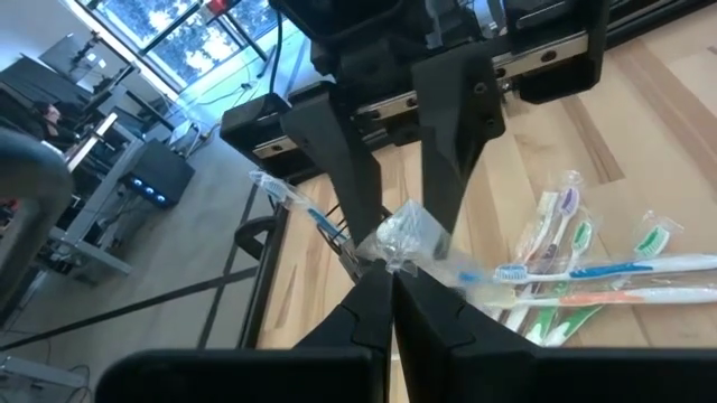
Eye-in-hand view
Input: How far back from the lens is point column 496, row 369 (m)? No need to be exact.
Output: 0.04 m
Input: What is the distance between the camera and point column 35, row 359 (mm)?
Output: 3027 mm
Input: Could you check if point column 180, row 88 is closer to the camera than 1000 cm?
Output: yes
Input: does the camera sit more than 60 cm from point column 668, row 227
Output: no
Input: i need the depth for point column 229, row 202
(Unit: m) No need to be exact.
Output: 2.84 m
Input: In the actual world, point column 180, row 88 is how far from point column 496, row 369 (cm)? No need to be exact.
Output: 551 cm
